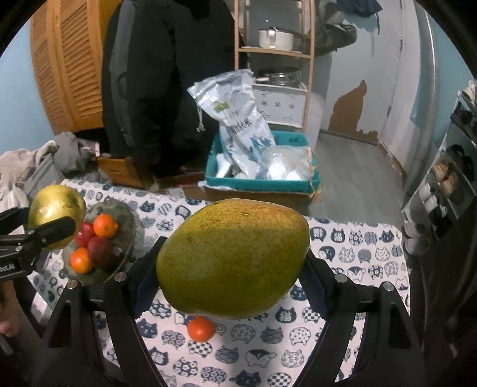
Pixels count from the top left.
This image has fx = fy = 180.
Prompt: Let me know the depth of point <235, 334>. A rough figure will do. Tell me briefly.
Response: The camera sees point <235, 334> at a depth of 247mm.

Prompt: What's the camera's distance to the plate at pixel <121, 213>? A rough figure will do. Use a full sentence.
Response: The distance between the camera and the plate at pixel <121, 213> comes out to 433mm.

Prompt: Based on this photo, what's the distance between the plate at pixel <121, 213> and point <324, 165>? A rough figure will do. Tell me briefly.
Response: From the plate at pixel <121, 213> to point <324, 165> it is 1210mm.

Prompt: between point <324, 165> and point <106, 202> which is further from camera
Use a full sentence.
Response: In terms of distance to the camera, between point <324, 165> and point <106, 202> the larger belongs to point <324, 165>.

